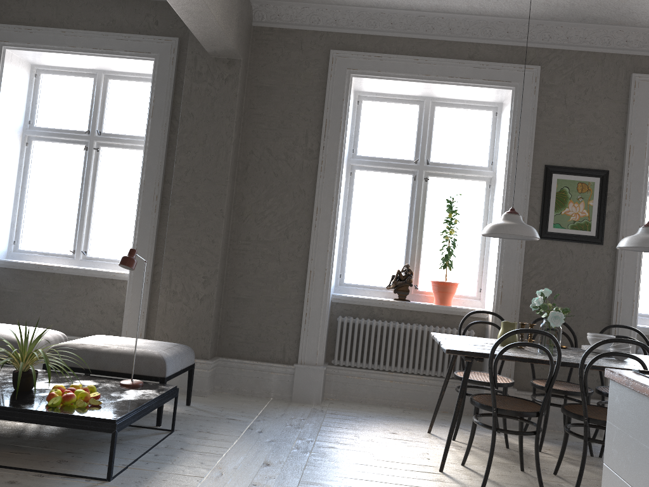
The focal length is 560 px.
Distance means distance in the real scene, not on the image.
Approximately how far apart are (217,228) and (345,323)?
133 centimetres

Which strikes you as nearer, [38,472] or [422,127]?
[38,472]

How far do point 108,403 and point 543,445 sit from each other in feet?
9.77

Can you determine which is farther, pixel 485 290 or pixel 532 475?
pixel 485 290

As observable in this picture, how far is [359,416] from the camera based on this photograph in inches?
172

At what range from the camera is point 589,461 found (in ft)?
12.5

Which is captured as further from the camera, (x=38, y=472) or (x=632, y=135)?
(x=632, y=135)

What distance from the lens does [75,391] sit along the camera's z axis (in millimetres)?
2994

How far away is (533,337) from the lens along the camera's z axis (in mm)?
4355

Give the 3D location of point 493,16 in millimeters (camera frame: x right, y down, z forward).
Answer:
(1177, -1843, 4566)

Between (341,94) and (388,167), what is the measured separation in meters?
0.79

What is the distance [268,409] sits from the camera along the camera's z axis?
4.32 meters

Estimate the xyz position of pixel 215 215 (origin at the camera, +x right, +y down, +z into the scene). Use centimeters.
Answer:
(-109, -23, 459)

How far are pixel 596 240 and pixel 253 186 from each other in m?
2.89

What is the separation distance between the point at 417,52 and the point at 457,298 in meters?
2.16

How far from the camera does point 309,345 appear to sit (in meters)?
4.67

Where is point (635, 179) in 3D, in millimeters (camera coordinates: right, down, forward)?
(2342, -520, 4586)

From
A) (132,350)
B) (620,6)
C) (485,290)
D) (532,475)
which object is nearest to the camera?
(532,475)

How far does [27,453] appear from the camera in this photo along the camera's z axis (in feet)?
9.72

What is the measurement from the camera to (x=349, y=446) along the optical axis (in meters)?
3.63

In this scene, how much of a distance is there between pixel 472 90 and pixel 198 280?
9.20 feet

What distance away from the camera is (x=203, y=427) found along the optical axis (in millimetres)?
3713

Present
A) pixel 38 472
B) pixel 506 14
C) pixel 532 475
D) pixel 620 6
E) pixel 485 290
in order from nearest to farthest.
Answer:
1. pixel 38 472
2. pixel 532 475
3. pixel 620 6
4. pixel 506 14
5. pixel 485 290
